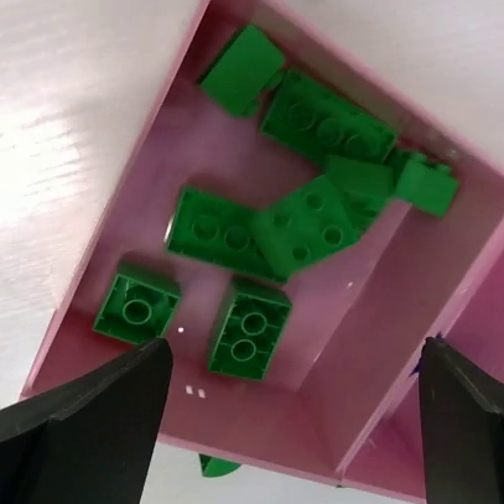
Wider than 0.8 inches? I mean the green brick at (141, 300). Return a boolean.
True

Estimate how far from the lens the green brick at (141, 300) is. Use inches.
Approx. 8.8 inches

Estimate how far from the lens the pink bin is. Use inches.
Approx. 11.7 inches

